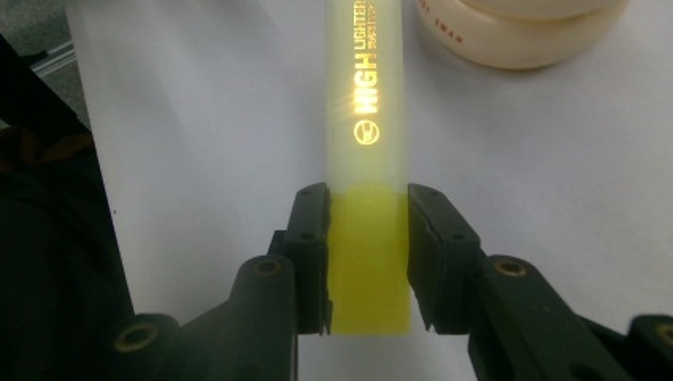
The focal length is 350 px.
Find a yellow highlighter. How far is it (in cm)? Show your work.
Location: (367, 240)
Endpoints: (328, 167), (404, 166)
Apparent size = sqrt((404 - 328)^2 + (167 - 166)^2) = 76 px
Real size: about 1.9 cm
Depth = focal length * real size / apparent size = 350 * 1.9 / 76 = 8.8 cm
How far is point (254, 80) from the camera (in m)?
0.20
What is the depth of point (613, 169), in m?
0.16
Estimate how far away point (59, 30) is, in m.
1.17
